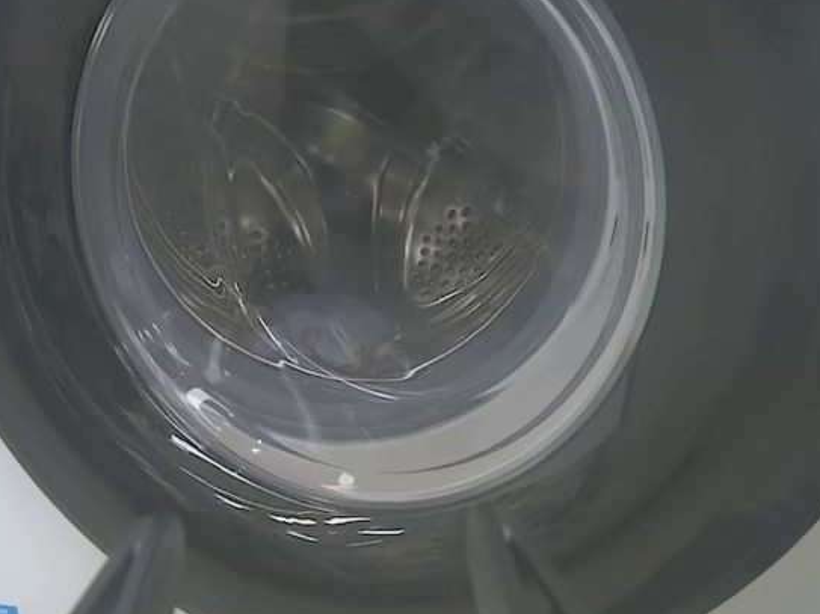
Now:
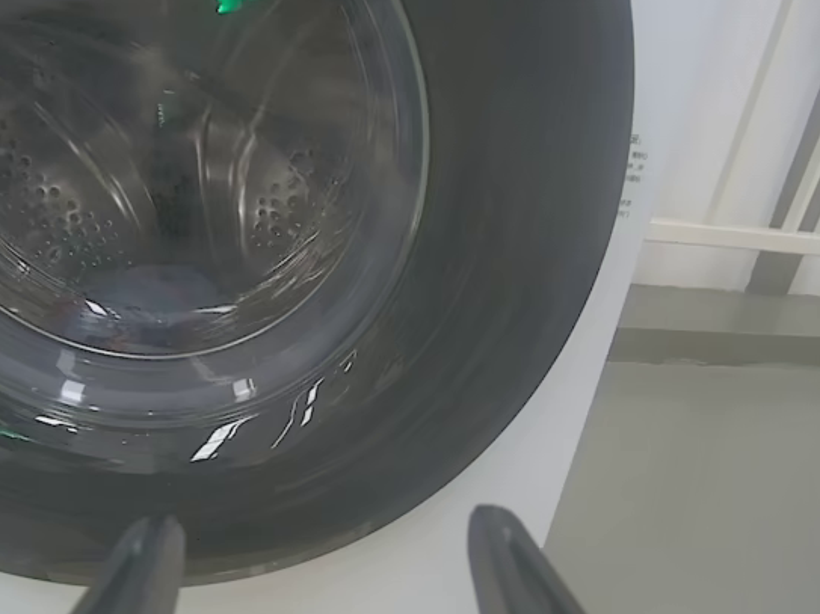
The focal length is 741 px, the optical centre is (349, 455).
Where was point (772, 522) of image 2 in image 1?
out of view
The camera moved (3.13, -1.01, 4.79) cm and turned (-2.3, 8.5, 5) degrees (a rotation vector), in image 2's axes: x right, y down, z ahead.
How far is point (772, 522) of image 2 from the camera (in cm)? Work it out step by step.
Same point in image 1: out of view, so can't triangulate
Estimated depth ≈ 101.1 cm
